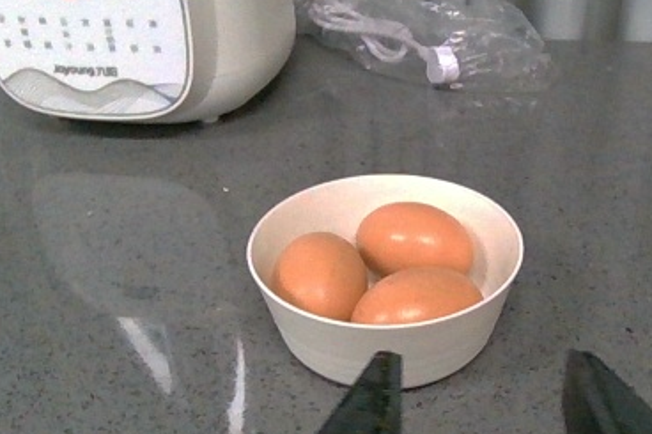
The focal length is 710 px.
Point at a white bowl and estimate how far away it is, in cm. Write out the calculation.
Location: (438, 346)
Edge pixels: (256, 281), (511, 281)
Apparent size = 511 - 256 = 255 px
True size: about 10.7 cm
Depth = focal length * true size / apparent size = 710 * 10.7 / 255 = 29.8 cm
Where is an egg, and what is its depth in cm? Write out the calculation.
Location: (321, 275)
Edge pixels: (282, 253), (363, 293)
Apparent size = sqrt((363 - 282)^2 + (293 - 253)^2) = 90 px
True size: about 4.0 cm
Depth = focal length * true size / apparent size = 710 * 4.0 / 90 = 31.6 cm
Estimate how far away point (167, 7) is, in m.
0.439
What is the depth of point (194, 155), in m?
0.481
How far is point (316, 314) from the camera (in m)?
0.284
